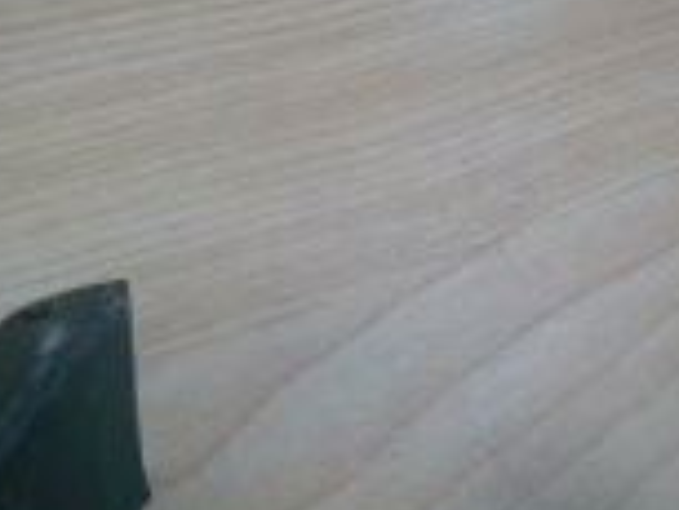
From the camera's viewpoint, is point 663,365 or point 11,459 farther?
point 663,365

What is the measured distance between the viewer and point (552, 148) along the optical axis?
0.499ft

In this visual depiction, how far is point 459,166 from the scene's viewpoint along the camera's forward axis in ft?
0.484

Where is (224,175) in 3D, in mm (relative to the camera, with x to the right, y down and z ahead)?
(-16, -11, 140)

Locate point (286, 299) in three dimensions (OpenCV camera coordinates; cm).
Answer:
(-0.7, 0.6, 12.9)

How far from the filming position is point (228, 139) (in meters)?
0.145

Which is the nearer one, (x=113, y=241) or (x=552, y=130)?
(x=113, y=241)

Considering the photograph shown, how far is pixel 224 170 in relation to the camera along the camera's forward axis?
0.463 feet

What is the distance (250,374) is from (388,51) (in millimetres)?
65

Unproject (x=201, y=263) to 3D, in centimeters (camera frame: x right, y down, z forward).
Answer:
(-1.8, 0.1, 13.1)

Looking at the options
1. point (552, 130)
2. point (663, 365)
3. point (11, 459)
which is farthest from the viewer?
point (552, 130)

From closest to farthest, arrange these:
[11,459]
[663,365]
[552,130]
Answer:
[11,459], [663,365], [552,130]

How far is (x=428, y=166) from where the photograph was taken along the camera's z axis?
0.147m

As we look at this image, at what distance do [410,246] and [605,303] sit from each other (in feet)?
0.095

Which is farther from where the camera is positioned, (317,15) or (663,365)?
(317,15)

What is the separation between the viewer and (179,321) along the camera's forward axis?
12.5cm

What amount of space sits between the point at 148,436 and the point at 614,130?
0.090 m

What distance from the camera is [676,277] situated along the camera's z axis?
140 millimetres

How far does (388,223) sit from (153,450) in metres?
0.047

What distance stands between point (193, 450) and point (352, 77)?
69 millimetres

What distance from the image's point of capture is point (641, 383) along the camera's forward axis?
0.128 metres

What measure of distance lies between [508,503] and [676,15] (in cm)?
10.4

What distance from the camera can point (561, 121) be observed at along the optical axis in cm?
15.6
